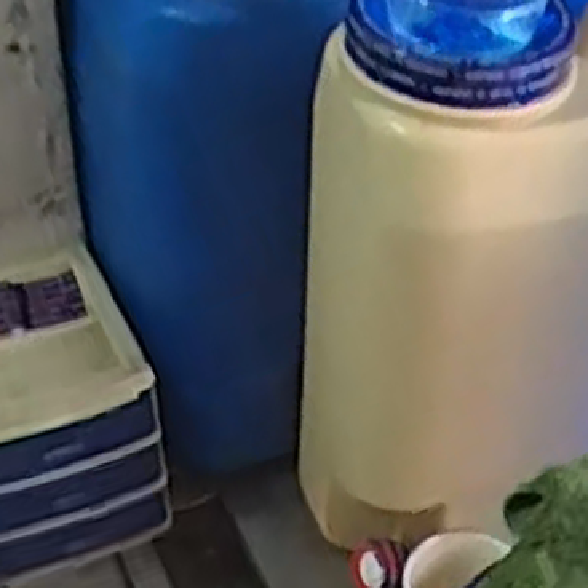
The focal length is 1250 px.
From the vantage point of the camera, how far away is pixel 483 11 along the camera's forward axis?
2.048 feet

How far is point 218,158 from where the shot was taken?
809mm

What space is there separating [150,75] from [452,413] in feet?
0.931

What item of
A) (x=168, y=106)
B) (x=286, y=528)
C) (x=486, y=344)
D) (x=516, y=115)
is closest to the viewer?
(x=516, y=115)

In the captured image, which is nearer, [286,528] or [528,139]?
[528,139]

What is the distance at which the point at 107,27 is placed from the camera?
0.810m

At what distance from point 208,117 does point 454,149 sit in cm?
21.0

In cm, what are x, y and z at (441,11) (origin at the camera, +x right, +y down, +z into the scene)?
(7.4, -14.1, 63.4)

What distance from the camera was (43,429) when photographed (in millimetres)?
825

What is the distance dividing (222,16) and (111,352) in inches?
9.70

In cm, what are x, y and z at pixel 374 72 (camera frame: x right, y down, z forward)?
(4.2, -11.3, 64.9)

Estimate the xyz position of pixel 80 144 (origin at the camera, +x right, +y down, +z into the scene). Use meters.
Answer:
(-0.149, -0.104, 0.905)

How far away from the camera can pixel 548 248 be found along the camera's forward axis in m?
0.678

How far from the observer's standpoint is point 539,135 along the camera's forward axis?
0.642 meters

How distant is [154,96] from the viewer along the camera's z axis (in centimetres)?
81.8

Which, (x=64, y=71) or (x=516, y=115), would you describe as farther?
(x=64, y=71)

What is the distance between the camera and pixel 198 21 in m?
0.761

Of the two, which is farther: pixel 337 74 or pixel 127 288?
pixel 127 288

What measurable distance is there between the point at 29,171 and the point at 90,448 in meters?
0.205

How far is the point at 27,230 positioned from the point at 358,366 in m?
0.311

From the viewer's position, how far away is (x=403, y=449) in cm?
78.7

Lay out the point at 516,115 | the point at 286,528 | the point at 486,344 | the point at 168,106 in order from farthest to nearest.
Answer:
the point at 286,528
the point at 168,106
the point at 486,344
the point at 516,115

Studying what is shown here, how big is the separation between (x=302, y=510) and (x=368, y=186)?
0.313 meters
